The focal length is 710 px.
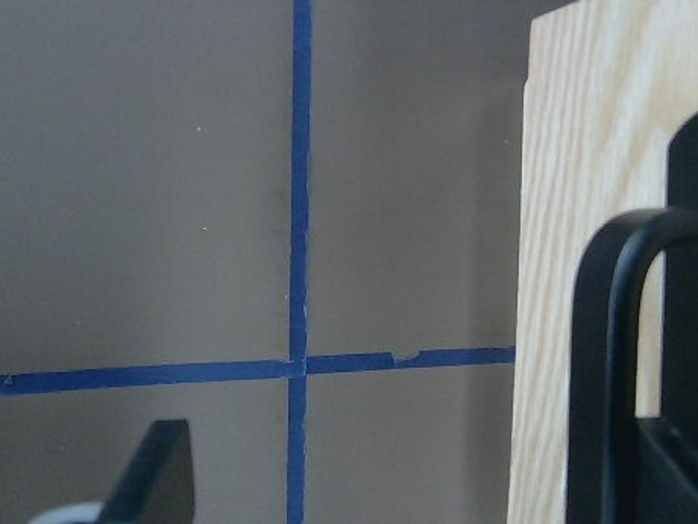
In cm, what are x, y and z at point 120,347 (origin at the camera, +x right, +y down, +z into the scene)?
(-11.0, 4.1, 34.2)

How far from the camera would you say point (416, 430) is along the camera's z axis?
0.39 metres

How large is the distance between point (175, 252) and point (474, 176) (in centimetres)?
16.4

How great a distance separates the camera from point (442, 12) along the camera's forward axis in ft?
1.22

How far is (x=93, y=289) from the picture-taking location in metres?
0.34

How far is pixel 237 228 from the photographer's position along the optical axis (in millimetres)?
352

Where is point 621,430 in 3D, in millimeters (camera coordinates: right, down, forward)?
(53, 33, 139)

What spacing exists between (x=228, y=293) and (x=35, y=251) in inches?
3.57

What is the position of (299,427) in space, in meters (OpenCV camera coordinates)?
(-0.026, 0.087, 0.373)

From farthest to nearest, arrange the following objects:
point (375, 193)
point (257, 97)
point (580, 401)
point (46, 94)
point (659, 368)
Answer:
1. point (375, 193)
2. point (257, 97)
3. point (46, 94)
4. point (659, 368)
5. point (580, 401)

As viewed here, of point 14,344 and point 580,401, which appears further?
point 14,344

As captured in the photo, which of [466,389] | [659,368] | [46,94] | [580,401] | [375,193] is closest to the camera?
[580,401]

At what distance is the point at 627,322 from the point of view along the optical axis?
14.2cm

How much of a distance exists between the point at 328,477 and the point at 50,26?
0.26 meters

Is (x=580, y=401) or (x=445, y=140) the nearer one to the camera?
(x=580, y=401)

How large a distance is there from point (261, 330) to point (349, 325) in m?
0.05

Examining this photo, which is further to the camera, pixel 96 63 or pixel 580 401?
pixel 96 63

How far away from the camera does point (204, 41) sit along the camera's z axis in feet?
1.11

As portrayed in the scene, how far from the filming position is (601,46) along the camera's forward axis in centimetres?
25.5

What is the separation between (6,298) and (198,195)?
9.8 centimetres

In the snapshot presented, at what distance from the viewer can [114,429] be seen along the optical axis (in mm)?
345

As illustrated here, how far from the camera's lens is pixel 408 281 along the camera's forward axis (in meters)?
0.38

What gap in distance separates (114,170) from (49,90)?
0.04 m
